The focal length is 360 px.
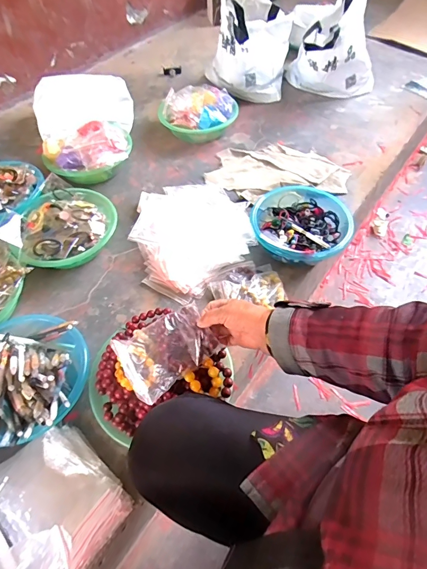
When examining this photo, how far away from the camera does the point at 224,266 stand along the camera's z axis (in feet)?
2.598

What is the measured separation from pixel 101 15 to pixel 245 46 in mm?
650

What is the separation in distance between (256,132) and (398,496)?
3.721 feet

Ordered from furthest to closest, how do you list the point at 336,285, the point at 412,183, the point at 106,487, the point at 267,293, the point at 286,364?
the point at 412,183, the point at 336,285, the point at 267,293, the point at 106,487, the point at 286,364

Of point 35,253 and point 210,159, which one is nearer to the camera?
point 35,253

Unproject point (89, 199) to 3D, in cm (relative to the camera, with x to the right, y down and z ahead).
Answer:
(-30.6, -20.9, 88.8)

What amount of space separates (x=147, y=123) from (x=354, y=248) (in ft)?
2.574

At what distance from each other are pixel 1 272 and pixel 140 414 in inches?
17.51

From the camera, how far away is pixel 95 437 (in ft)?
2.028

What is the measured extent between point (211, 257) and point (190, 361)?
0.315 metres

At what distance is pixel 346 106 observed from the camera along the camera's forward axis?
1224 millimetres

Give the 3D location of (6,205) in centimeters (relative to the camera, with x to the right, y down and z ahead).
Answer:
(-48.4, -18.5, 83.9)

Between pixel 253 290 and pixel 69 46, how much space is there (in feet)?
4.228

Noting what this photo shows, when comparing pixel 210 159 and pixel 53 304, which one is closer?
pixel 53 304

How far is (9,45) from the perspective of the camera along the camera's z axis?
4.019 ft

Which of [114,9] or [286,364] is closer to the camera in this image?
[286,364]

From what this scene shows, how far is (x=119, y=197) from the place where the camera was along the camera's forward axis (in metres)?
0.991

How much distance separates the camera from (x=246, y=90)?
48.89 inches

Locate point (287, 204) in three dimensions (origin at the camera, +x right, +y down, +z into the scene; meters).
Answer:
(0.194, -0.209, 0.936)

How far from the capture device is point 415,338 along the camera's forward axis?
1.133ft

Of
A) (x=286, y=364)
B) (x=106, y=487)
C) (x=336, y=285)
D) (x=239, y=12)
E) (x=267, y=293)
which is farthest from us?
(x=239, y=12)

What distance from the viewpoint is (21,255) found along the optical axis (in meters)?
0.779

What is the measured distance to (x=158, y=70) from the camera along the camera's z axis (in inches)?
56.54
